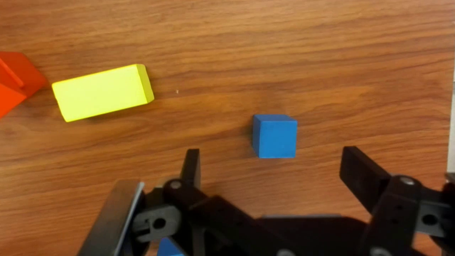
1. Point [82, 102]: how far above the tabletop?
2.9 cm
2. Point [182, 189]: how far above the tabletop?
11.6 cm
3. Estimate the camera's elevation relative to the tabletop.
21.6 cm
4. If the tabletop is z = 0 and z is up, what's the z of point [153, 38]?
0.0 cm
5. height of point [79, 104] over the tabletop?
2.9 cm
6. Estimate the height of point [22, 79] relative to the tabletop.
2.6 cm
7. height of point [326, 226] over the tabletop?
14.0 cm
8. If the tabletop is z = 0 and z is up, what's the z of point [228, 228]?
14.6 cm
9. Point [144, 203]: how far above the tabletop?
11.5 cm
